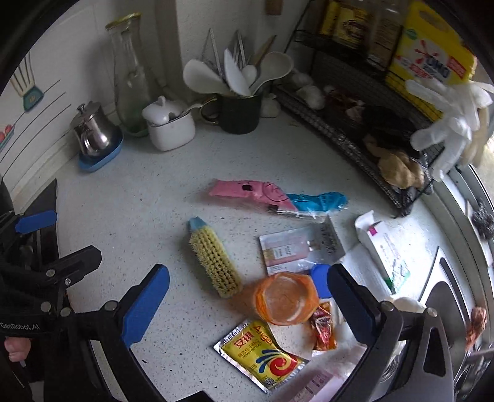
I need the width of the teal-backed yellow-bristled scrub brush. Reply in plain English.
Around 3.0 cm across.

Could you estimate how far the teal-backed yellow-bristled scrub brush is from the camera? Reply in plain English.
Around 18.8 cm.

